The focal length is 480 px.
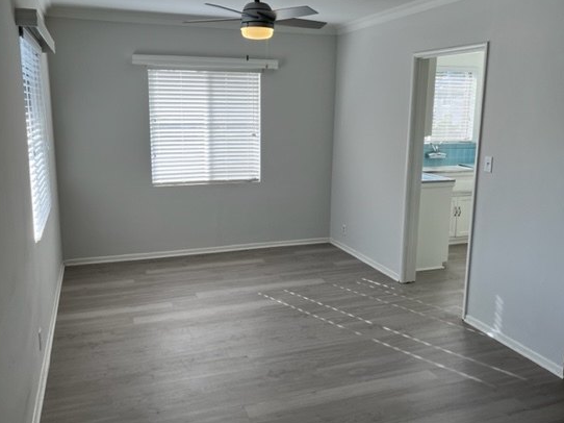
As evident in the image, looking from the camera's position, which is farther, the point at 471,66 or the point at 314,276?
the point at 471,66

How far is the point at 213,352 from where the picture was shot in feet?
10.9

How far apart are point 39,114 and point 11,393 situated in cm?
231

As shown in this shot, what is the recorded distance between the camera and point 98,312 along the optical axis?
155 inches

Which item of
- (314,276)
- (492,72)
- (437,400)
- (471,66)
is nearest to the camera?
(437,400)

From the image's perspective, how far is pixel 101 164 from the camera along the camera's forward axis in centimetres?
490

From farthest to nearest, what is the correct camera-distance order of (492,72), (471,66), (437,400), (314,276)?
1. (471,66)
2. (314,276)
3. (492,72)
4. (437,400)

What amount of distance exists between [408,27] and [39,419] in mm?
4090

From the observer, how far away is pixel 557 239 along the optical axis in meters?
3.03

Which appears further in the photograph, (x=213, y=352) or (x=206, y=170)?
(x=206, y=170)

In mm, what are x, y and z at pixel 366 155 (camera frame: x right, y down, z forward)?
(916, -604, 5144)

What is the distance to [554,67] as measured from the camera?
2952mm

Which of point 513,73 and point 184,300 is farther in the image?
point 184,300

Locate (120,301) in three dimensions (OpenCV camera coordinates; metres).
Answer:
(-1.41, 0.78, 4.15)

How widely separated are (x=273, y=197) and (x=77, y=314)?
8.52 feet

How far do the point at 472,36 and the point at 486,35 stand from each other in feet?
0.48

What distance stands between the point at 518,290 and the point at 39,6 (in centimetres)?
428

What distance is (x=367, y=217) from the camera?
5222mm

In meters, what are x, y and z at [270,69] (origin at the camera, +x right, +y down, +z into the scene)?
(-0.14, -1.60, 5.31)

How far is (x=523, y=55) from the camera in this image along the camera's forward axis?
124 inches

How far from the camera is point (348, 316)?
394 centimetres

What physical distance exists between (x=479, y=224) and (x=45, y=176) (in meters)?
3.36

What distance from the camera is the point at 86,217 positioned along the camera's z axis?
4.96m
